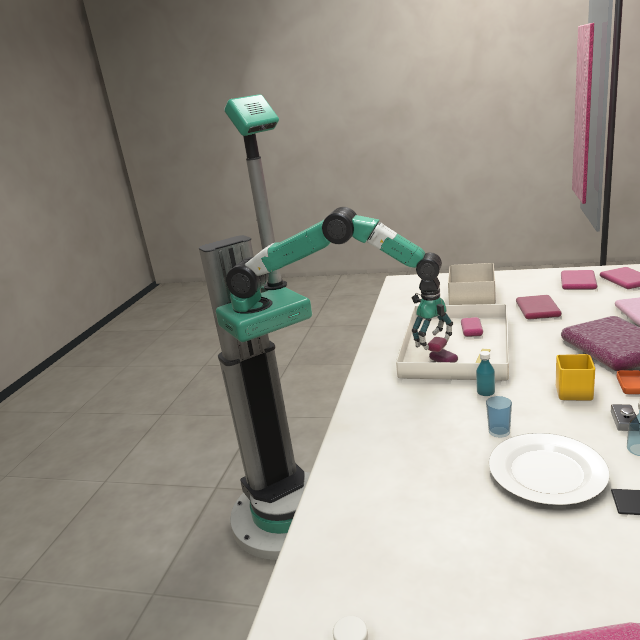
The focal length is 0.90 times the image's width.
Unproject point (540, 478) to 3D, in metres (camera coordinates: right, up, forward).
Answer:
(0.507, -0.364, 1.329)

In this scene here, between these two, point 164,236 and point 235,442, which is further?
point 164,236

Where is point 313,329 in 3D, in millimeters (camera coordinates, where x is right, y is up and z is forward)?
(-48, -69, 4230)

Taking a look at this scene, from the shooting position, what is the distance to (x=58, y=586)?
2271 millimetres

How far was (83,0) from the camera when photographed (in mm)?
4806

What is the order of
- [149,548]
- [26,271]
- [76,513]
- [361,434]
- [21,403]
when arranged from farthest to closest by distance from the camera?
[26,271], [21,403], [76,513], [149,548], [361,434]

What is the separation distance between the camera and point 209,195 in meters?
5.259

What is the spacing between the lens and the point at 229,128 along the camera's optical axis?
4962 mm

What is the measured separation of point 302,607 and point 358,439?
0.540 meters

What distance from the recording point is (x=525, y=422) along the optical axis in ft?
5.056

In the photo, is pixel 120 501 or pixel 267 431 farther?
pixel 120 501

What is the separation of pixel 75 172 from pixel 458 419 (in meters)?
4.244

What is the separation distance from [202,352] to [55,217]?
165.9 cm

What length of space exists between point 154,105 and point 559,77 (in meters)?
3.293

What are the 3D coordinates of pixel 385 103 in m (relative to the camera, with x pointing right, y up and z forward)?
(0.519, 1.716, 4.585)

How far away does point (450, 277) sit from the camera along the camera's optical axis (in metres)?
2.452

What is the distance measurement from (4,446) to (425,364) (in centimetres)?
266.8

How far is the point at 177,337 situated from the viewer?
4434mm

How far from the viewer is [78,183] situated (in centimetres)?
479.7

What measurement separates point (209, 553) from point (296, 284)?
123.79 inches

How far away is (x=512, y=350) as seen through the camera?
1.915m

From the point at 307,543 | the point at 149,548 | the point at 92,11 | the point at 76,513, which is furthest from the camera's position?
the point at 92,11

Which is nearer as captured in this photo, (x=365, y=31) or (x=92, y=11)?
(x=365, y=31)
